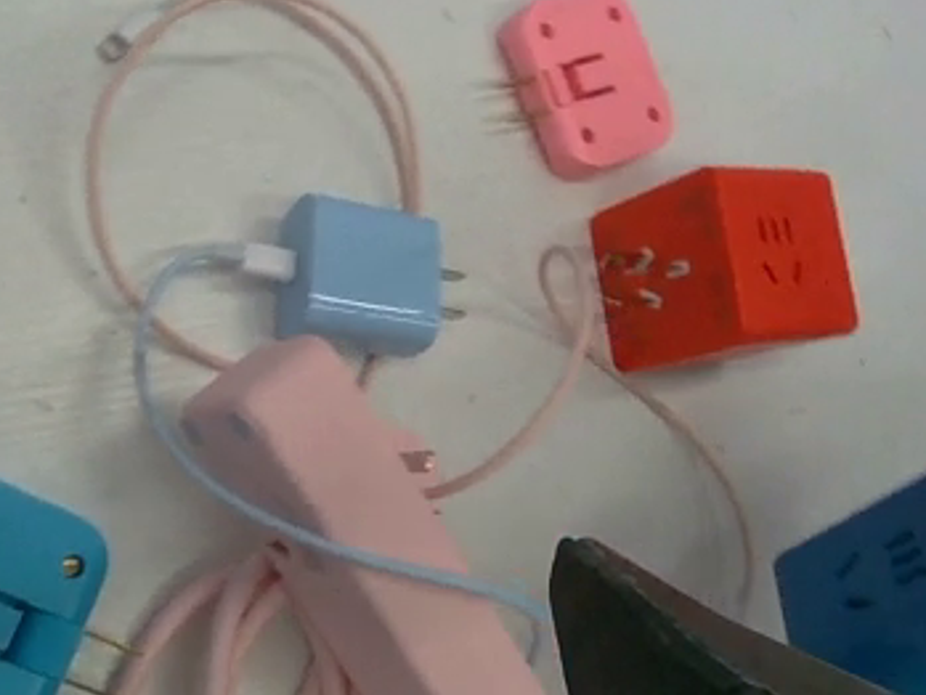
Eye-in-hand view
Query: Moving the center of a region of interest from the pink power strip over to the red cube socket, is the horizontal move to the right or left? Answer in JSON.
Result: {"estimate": "right"}
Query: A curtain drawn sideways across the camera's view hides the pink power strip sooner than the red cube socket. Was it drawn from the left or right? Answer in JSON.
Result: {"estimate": "left"}
